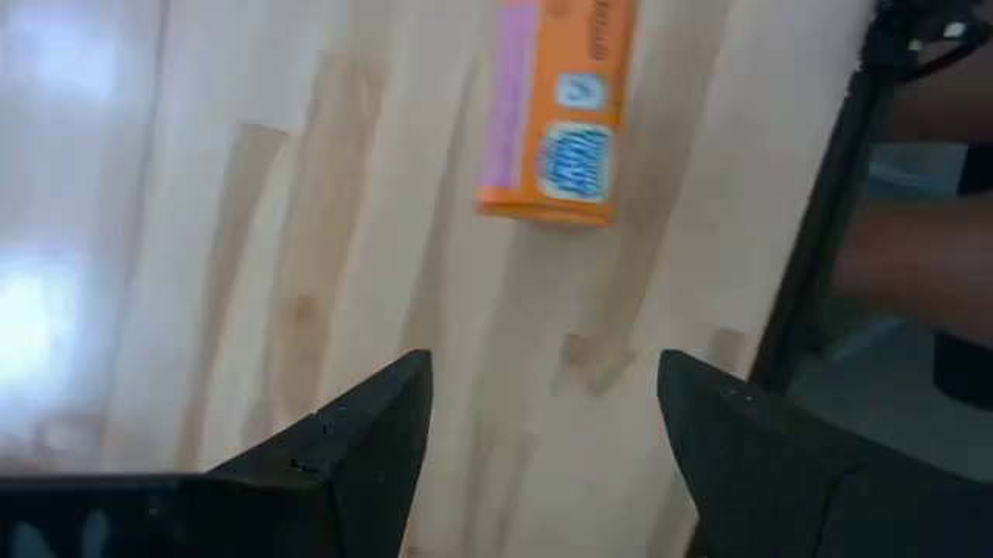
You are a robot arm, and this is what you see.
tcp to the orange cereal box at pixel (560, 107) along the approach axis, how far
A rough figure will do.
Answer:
2 in.
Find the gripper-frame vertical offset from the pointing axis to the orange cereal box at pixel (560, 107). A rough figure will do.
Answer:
2 in up.
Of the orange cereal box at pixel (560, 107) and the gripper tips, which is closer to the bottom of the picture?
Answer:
The gripper tips.
